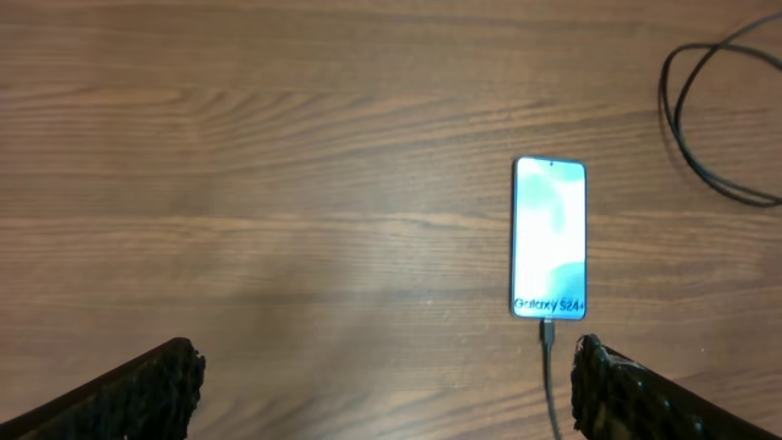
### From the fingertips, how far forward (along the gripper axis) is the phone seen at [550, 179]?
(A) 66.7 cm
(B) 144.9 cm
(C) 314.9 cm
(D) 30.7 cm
D

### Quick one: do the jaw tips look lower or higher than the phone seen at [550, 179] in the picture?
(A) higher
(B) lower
B

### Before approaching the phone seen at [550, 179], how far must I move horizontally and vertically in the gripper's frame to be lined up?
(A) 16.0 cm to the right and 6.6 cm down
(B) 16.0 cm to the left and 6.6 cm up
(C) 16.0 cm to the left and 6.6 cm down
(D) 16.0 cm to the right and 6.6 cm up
A

